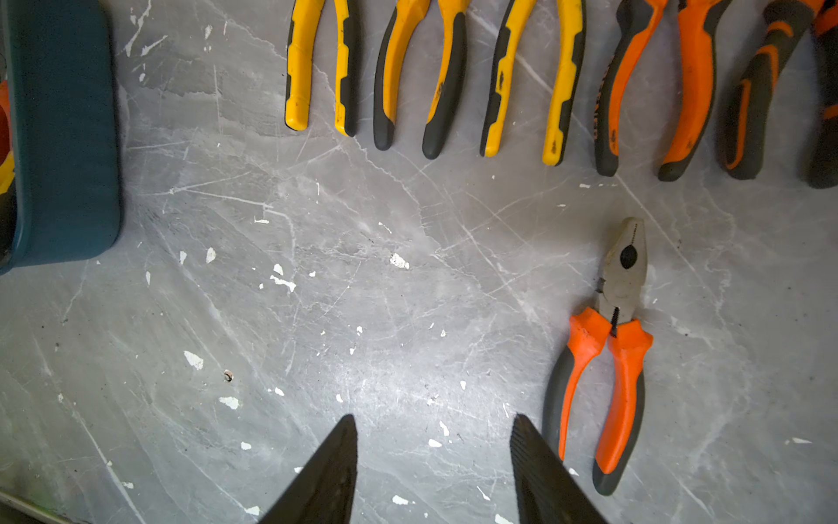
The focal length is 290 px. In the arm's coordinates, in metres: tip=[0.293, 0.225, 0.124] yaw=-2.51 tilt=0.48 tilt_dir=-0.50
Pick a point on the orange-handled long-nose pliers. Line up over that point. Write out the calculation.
Orange-handled long-nose pliers: at (638, 31)
Going straight down, the gripper lands at: (464, 334)
Offset right in the image ≈ 0.096 m
Offset up in the image ≈ 0.167 m
Image right, in the arm's axes = (cos(yaw), sin(yaw)) = (cos(-2.51), sin(-2.51)) = (-0.807, -0.590)
Image up, in the arm's axes = (-sin(yaw), cos(yaw)) = (0.590, -0.807)
Move = offset right * image right + offset up * image up = 0.096 * (-0.807, -0.590) + 0.167 * (0.590, -0.807) = (0.021, -0.191) m
New position = tip + move = (0.293, 0.225) + (0.021, -0.191) = (0.314, 0.034) m
Length of the move = sqrt(0.021^2 + (-0.191)^2) = 0.192 m
Lined up already (within 0.02 m)? 0.192 >= 0.02, so no
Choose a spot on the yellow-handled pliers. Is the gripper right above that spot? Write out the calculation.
Yellow-handled pliers: at (560, 126)
Going straight down, the gripper lands at: (464, 334)
Offset right in the image ≈ 0.057 m
Offset up in the image ≈ 0.124 m
Image right, in the arm's axes = (cos(yaw), sin(yaw)) = (cos(-2.51), sin(-2.51)) = (-0.807, -0.590)
Image up, in the arm's axes = (-sin(yaw), cos(yaw)) = (0.590, -0.807)
Move = offset right * image right + offset up * image up = 0.057 * (-0.807, -0.590) + 0.124 * (0.590, -0.807) = (0.027, -0.134) m
New position = tip + move = (0.293, 0.225) + (0.027, -0.134) = (0.320, 0.091) m
Length of the move = sqrt(0.027^2 + (-0.134)^2) = 0.137 m
Lined up (within 0.02 m)? 0.137 >= 0.02, so no
